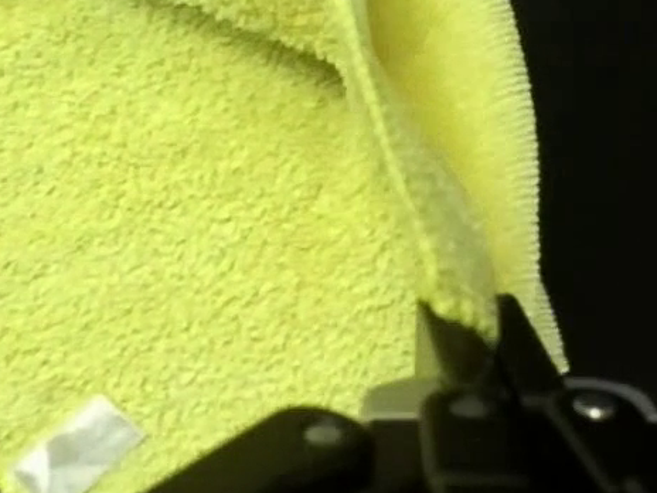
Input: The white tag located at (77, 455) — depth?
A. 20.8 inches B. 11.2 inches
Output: B.
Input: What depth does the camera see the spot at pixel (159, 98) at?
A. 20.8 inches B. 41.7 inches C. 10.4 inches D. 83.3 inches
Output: C.
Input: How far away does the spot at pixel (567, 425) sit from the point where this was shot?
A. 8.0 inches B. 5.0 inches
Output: B.
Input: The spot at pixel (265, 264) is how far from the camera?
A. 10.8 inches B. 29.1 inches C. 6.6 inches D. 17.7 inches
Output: A.
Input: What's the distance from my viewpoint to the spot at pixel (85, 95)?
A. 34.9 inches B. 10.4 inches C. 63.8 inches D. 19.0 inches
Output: B.
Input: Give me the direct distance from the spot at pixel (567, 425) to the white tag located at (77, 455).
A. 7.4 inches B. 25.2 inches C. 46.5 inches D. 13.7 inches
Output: A.
